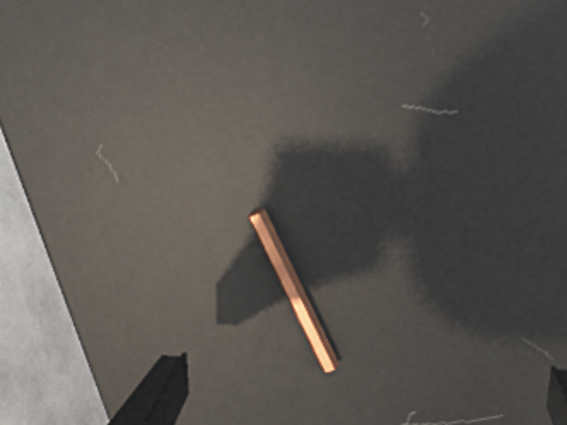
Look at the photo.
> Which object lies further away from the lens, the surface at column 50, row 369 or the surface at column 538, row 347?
surface at column 50, row 369
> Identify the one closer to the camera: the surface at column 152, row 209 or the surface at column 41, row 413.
surface at column 152, row 209
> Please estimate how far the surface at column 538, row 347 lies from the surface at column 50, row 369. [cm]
58.3
